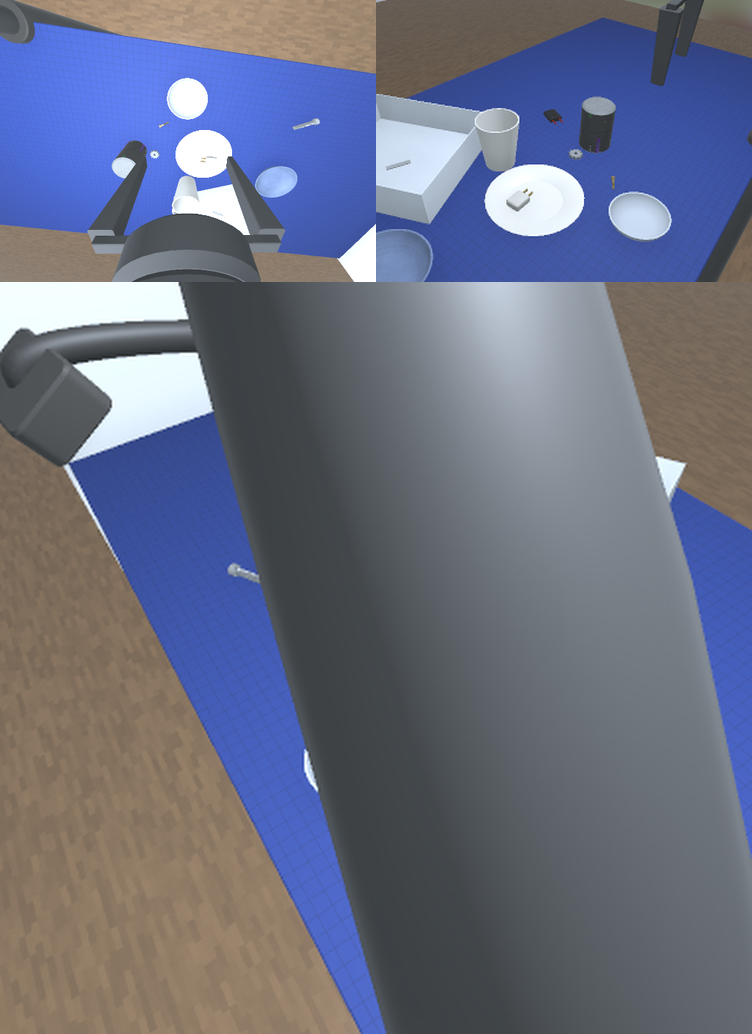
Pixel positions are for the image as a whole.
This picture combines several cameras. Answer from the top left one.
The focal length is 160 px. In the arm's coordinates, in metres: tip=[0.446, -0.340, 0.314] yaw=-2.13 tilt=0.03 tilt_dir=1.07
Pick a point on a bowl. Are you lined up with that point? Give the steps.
Bowl: at (187, 98)
Where the gripper would land: (189, 100)
Offset right in the picture ≈ -0.006 m
Offset up in the picture ≈ 0.004 m
Picture right, in the arm's axes = (cos(yaw), sin(yaw)) = (cos(-2.13), sin(-2.13)) = (-0.531, -0.848)
Picture up, in the arm's axes = (-sin(yaw), cos(yaw)) = (0.848, -0.531)
Move = offset right * picture right + offset up * picture up = -0.006 * (-0.531, -0.848) + 0.004 * (0.848, -0.531) = (0.007, 0.003) m
New position = tip + move = (0.446, -0.340) + (0.007, 0.003) = (0.453, -0.337) m
Length of the move = sqrt(0.007^2 + 0.003^2) = 0.008 m
Lined up (within 0.02 m)? 0.008 < 0.02, so yes
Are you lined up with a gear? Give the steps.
Gear: at (153, 153)
Where the gripper would land: (189, 100)
Offset right in the picture ≈ -0.121 m
Offset up in the picture ≈ -0.181 m
Picture right, in the arm's axes = (cos(yaw), sin(yaw)) = (cos(-2.13), sin(-2.13)) = (-0.531, -0.848)
Picture up, in the arm's axes = (-sin(yaw), cos(yaw)) = (0.848, -0.531)
Move = offset right * picture right + offset up * picture up = -0.121 * (-0.531, -0.848) + (-0.181) * (0.848, -0.531) = (-0.089, 0.199) m
New position = tip + move = (0.446, -0.340) + (-0.089, 0.199) = (0.357, -0.141) m
Length of the move = sqrt((-0.089)^2 + 0.199^2) = 0.218 m
Lined up (within 0.02 m)? 0.218 >= 0.02, so no
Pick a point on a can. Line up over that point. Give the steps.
Can: at (128, 158)
Where the gripper would land: (189, 100)
Offset right in the picture ≈ -0.165 m
Offset up in the picture ≈ -0.135 m
Picture right, in the arm's axes = (cos(yaw), sin(yaw)) = (cos(-2.13), sin(-2.13)) = (-0.531, -0.848)
Picture up, in the arm's axes = (-sin(yaw), cos(yaw)) = (0.848, -0.531)
Move = offset right * picture right + offset up * picture up = -0.165 * (-0.531, -0.848) + (-0.135) * (0.848, -0.531) = (-0.027, 0.212) m
New position = tip + move = (0.446, -0.340) + (-0.027, 0.212) = (0.419, -0.128) m
Length of the move = sqrt((-0.027)^2 + 0.212^2) = 0.214 m
Lined up to begin with (within 0.02 m)? 0.214 >= 0.02, so no
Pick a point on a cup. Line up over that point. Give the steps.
Cup: at (186, 190)
Where the gripper would land: (189, 100)
Offset right in the picture ≈ -0.009 m
Offset up in the picture ≈ -0.270 m
Picture right, in the arm's axes = (cos(yaw), sin(yaw)) = (cos(-2.13), sin(-2.13)) = (-0.531, -0.848)
Picture up, in the arm's axes = (-sin(yaw), cos(yaw)) = (0.848, -0.531)
Move = offset right * picture right + offset up * picture up = -0.009 * (-0.531, -0.848) + (-0.270) * (0.848, -0.531) = (-0.224, 0.151) m
New position = tip + move = (0.446, -0.340) + (-0.224, 0.151) = (0.222, -0.189) m
Length of the move = sqrt((-0.224)^2 + 0.151^2) = 0.270 m
Lined up to begin with (within 0.02 m)? 0.270 >= 0.02, so no
